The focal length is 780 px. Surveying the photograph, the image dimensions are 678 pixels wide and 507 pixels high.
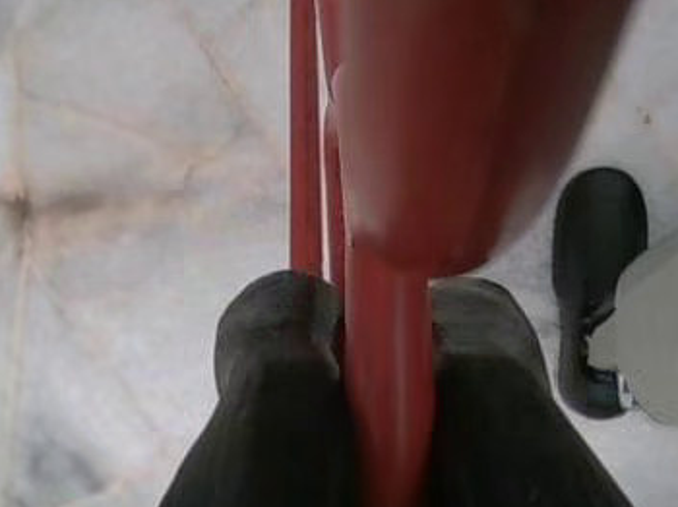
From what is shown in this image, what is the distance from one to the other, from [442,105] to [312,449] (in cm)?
3.6

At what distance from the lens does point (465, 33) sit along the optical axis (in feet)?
0.244

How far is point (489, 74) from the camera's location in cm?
7.6

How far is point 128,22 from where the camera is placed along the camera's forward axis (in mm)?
638

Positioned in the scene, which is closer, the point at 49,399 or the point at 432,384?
the point at 432,384

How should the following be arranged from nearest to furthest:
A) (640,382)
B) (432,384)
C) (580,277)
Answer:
(432,384)
(640,382)
(580,277)

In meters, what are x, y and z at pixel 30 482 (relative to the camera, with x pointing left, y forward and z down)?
(0.277, 0.671, 0.206)

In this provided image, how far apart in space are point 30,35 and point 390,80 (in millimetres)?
652

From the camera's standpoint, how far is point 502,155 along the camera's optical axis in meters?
0.079

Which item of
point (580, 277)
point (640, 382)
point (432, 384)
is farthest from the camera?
point (580, 277)

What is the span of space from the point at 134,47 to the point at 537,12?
0.613 m

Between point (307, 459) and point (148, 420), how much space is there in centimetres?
63.0

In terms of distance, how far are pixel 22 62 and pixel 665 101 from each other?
52.3 centimetres

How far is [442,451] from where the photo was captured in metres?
0.066

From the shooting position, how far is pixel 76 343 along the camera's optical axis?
0.659m

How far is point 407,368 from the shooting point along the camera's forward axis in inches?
2.73

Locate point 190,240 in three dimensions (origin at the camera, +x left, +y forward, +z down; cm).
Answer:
(12.5, 64.4, -0.9)

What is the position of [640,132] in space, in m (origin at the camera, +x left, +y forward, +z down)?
(-0.229, 0.600, -0.092)

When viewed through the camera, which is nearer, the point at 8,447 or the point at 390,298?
the point at 390,298

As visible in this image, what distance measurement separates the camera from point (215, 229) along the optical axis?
2.120 feet

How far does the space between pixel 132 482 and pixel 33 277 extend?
0.199m

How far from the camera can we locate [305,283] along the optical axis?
0.092 meters

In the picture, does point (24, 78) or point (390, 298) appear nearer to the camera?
point (390, 298)
